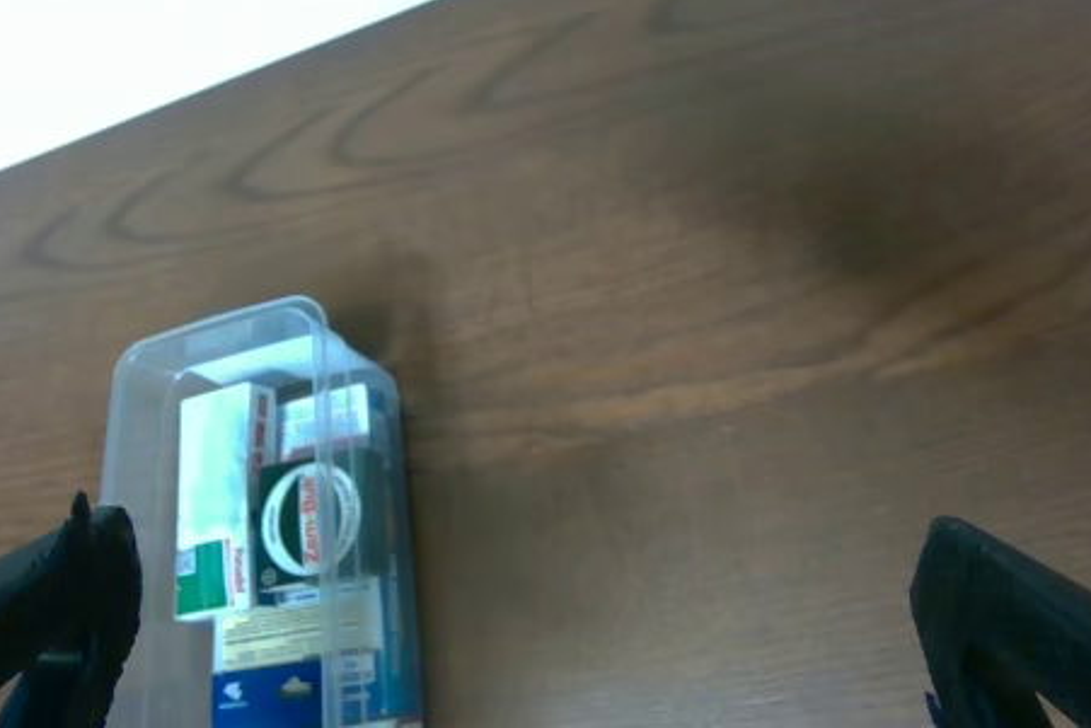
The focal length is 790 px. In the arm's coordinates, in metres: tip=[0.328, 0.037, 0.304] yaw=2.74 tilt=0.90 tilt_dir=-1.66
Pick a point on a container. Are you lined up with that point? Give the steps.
Container: at (272, 344)
Going straight down, the gripper lands at: (768, 618)
Error right in the picture ~ -0.247 m
Error up in the picture ~ 0.141 m
Picture right, in the arm's axes = (cos(yaw), sin(yaw)) = (cos(2.74), sin(2.74)) = (-0.920, 0.391)
Picture up, in the arm's axes = (-sin(yaw), cos(yaw)) = (-0.391, -0.920)
Move = error right * picture right + error up * picture up = -0.247 * (-0.920, 0.391) + 0.141 * (-0.391, -0.920) = (0.172, -0.226) m
Target = tip + move = (0.328, 0.037) + (0.172, -0.226) = (0.500, -0.189) m
Distance to move = sqrt(0.172**2 + (-0.226)**2) = 0.284 m
Lined up (within 0.02 m)? 0.284 >= 0.02, so no
